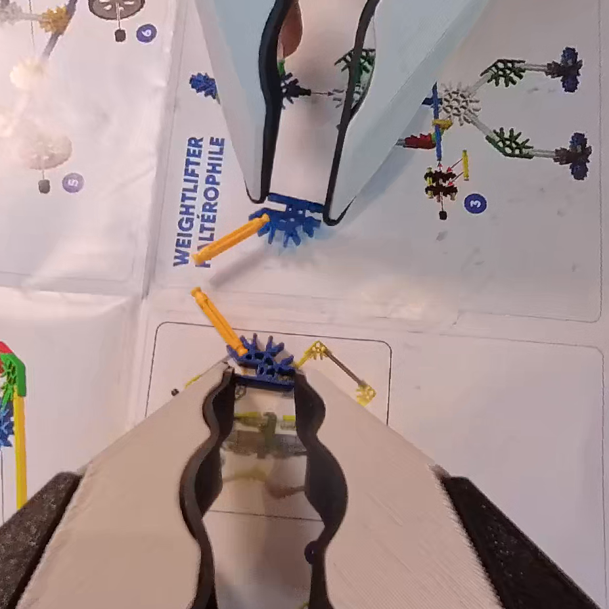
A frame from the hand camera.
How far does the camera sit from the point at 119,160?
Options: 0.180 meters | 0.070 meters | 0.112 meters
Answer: 0.180 meters
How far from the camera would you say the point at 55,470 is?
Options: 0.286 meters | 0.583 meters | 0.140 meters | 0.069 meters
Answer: 0.140 meters
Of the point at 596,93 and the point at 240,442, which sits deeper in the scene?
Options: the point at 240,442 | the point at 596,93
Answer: the point at 596,93
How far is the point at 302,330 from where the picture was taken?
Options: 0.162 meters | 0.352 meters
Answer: 0.162 meters
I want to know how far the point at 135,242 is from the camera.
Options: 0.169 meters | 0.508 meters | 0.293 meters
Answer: 0.169 meters
